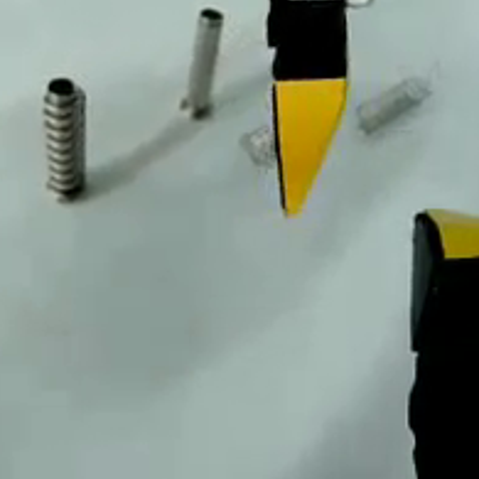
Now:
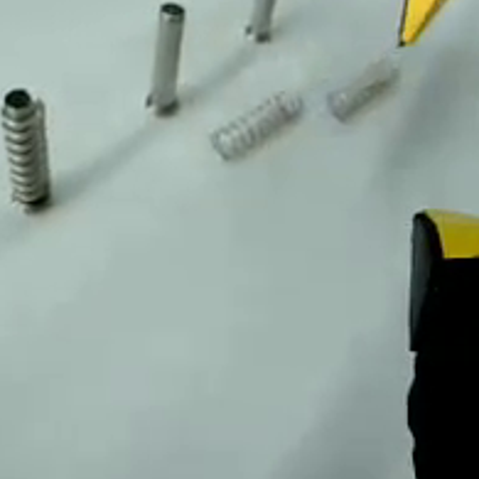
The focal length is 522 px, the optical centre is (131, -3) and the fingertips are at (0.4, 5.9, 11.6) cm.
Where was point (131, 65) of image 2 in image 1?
[169, 67]
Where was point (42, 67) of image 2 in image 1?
[84, 61]
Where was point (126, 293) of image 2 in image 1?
[152, 283]
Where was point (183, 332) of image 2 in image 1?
[205, 325]
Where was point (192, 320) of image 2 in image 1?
[215, 313]
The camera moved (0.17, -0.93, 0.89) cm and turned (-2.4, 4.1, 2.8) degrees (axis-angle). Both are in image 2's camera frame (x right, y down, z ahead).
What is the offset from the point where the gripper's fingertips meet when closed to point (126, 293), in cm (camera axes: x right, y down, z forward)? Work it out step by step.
Match in image 1: (152, 283)
Lens distortion: too large to triangulate
Depth ≈ 16.7 cm
Right of the camera ≈ -0.2 cm
Down from the camera ≈ 10.7 cm
From the fingertips = (right, down, depth) − fingertips = (-0.2, 10.7, 16.7) − (0.4, 5.9, 11.6) = (-0.6, 4.8, 5.1) cm
Would the fingertips close on that exact spot? no
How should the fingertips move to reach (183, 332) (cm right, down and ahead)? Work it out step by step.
Match in image 1: (205, 325)
Lens distortion: too large to triangulate
Depth ≈ 15.4 cm
Right of the camera ≈ 1.8 cm
Down from the camera ≈ 11.7 cm
From the fingertips = (right, down, depth) − fingertips = (1.8, 11.7, 15.4) − (0.4, 5.9, 11.6) = (1.4, 5.8, 3.8) cm
Would the fingertips close on that exact spot? no
